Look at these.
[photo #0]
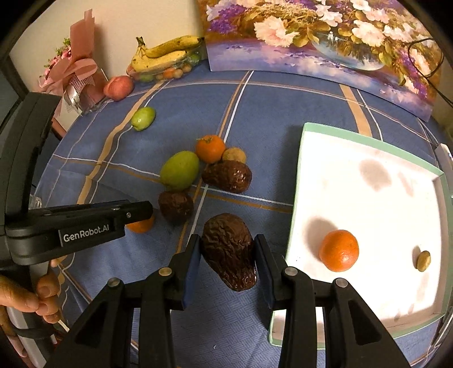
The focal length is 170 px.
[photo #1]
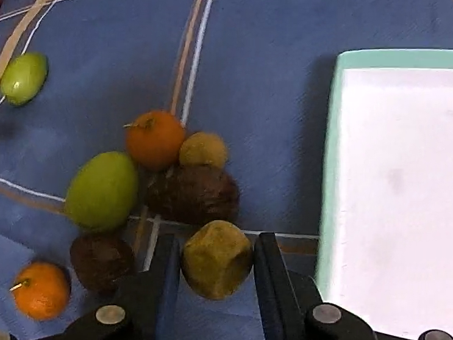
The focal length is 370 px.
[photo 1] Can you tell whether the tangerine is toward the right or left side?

left

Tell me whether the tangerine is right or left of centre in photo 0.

right

